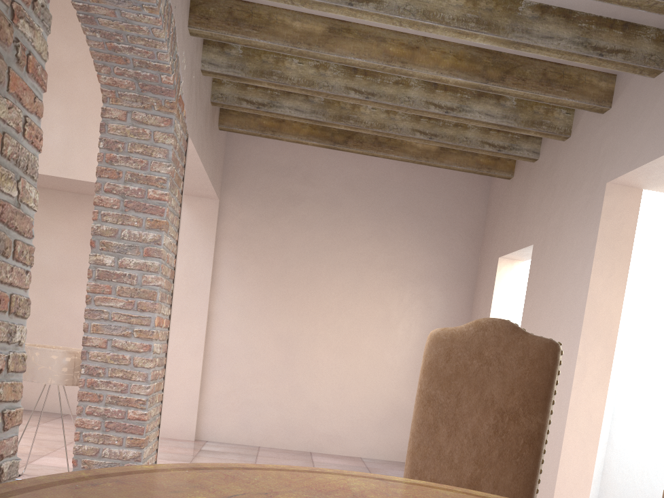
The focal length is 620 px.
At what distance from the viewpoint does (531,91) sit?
4010 millimetres

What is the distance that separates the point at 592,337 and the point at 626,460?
5095 millimetres

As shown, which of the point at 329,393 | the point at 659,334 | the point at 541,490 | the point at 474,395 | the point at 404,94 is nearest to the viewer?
the point at 474,395

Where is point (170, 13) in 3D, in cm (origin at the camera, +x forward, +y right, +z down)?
(343, -78, -110)

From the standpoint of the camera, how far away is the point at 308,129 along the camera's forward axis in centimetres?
553

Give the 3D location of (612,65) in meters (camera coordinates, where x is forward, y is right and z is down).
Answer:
(3.55, 1.48, -0.93)

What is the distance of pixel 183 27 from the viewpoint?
3.76m

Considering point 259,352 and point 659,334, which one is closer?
point 259,352

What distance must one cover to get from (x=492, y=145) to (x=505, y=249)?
2.95ft

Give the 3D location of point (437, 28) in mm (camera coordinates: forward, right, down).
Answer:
(3473, 534, -1068)

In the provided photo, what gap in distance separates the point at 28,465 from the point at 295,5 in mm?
3236

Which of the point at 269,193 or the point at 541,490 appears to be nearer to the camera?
the point at 541,490

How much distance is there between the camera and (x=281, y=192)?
6.10m

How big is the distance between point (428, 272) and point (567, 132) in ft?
6.45

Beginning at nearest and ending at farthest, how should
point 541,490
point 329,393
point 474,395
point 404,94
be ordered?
point 474,395 < point 541,490 < point 404,94 < point 329,393

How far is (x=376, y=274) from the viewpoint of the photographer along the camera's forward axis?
239 inches

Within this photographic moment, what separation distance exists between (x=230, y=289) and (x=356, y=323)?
48.7 inches

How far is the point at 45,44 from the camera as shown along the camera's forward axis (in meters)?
1.90

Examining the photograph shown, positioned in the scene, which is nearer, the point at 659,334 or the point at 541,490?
the point at 541,490

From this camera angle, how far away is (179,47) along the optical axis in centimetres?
369

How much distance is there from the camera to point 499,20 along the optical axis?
3467 millimetres

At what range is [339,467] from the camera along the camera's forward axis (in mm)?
5194

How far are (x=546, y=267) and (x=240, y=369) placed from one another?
116 inches
